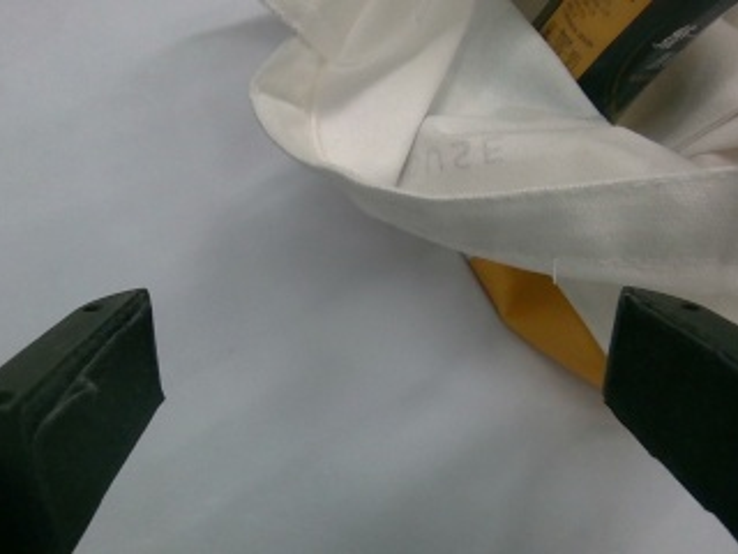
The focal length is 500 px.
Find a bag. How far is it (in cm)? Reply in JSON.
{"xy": [418, 95], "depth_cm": 18.3}
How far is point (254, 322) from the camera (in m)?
0.185
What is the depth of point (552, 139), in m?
0.161
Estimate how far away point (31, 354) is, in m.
0.069
